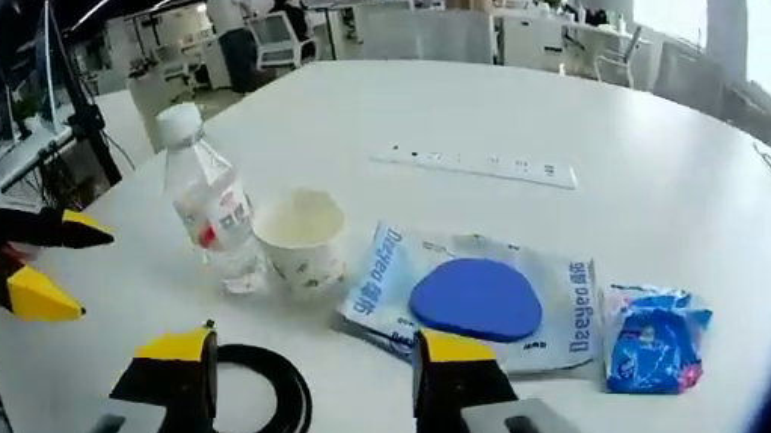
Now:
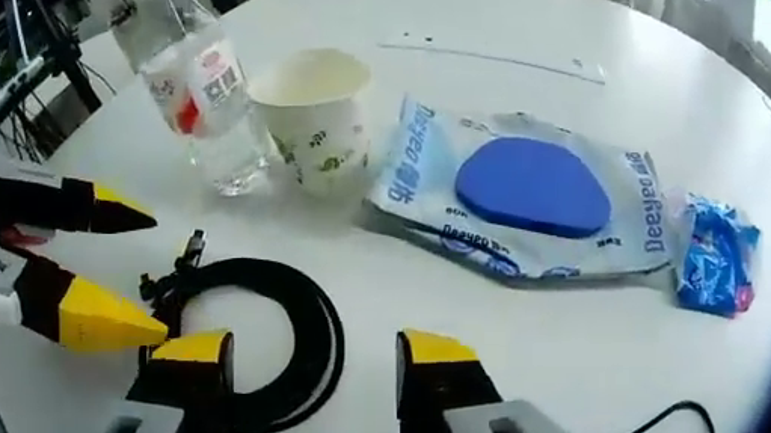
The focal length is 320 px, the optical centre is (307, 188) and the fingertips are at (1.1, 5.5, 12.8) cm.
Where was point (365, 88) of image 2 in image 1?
[340, 233]
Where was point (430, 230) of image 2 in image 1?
[383, 335]
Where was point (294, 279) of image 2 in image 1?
[279, 363]
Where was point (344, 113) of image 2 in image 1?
[323, 252]
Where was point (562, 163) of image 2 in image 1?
[505, 280]
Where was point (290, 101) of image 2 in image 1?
[283, 243]
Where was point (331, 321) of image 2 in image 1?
[304, 395]
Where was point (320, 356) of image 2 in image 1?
[294, 418]
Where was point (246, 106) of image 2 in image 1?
[251, 232]
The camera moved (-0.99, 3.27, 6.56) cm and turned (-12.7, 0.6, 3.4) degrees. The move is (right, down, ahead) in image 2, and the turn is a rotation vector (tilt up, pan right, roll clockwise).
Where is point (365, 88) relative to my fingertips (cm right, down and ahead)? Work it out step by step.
Match in image 1: (340, 233)
Lens distortion: too large to triangulate
Depth ~ 15.4 cm
Right of the camera ~ 2.9 cm
Down from the camera ~ -5.1 cm
Offset = (right, down, depth) - fingertips = (2.9, -5.1, 15.4) - (1.1, 5.5, 12.8) = (1.8, -10.6, 2.6) cm
Between the fingers? no
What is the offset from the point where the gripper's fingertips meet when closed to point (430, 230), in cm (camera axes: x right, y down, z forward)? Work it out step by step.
Match in image 1: (383, 335)
Lens distortion: large, but it has little effect on this depth
With the camera's turn undone = (383, 335) rotated by (12.7, -0.6, -3.4) degrees = (380, 251)
Disparity in x = 380 - 430 = -50 px
Pixels from centre = 380 - 307 = 73 px
Depth = (focal length * move right - pixels from centre * move ahead) / disparity = (320 * (-0.99) - 73 * 6.56) / (-50) = (-316.8 - 478.88) / (-50) = -795.68 / (-50) = 15.9 cm
Right of the camera ~ 6.5 cm
Down from the camera ~ 2.2 cm
Offset = (right, down, depth) - fingertips = (6.5, 2.2, 15.9) - (1.1, 5.5, 12.8) = (5.4, -3.3, 3.1) cm
Between the fingers? no
